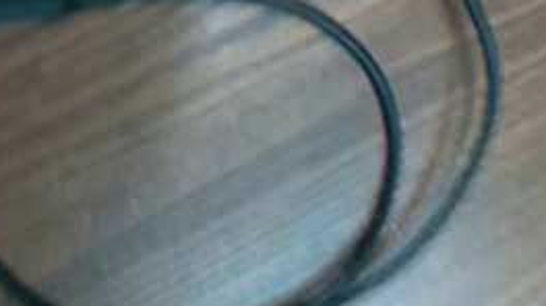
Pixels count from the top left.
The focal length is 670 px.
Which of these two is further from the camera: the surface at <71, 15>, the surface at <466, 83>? The surface at <466, 83>.
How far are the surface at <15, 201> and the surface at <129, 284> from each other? ~0.038 meters.
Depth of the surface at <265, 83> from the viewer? ~0.190 meters.
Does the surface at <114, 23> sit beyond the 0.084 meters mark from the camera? Yes.
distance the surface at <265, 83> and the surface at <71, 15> ~0.051 meters.
